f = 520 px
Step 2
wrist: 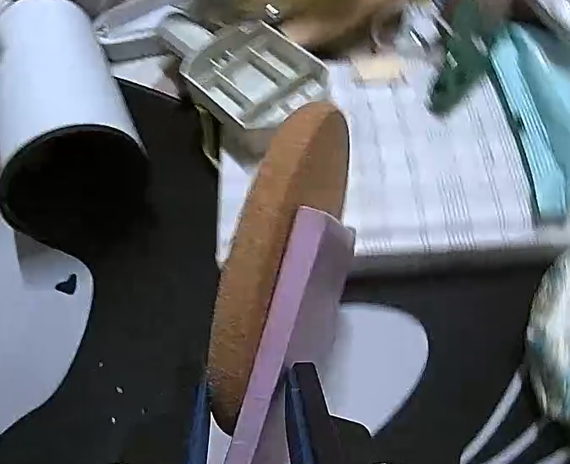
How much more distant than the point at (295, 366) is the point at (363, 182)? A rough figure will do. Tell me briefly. Approximately 9 centimetres.
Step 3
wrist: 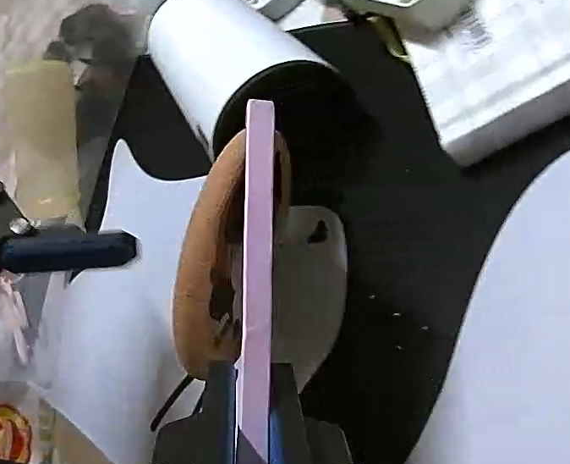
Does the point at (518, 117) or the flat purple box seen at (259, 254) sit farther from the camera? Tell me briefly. The point at (518, 117) is farther.
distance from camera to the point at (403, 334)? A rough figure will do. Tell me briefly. It's about 19 centimetres away.
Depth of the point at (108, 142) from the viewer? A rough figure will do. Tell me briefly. It's 38 centimetres away.
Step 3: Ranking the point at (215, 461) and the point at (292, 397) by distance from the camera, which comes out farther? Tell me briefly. I think the point at (292, 397).
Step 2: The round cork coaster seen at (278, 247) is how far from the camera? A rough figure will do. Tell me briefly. It's 12 centimetres away.
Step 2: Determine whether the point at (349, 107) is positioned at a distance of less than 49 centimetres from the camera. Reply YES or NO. YES
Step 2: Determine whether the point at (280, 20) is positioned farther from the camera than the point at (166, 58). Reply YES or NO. NO
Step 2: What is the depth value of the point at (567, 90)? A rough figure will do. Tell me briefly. Estimated at 20 centimetres.
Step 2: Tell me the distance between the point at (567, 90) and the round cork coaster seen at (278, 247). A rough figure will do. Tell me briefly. They're about 16 centimetres apart.
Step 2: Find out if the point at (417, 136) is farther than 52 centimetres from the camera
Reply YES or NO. NO
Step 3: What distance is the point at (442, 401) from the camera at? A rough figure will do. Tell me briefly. Depth: 17 centimetres.
